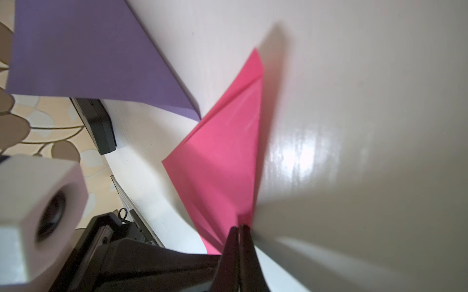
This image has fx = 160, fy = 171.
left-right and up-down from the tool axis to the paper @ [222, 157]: 8 mm left, 46 mm up
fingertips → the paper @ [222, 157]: 47 mm
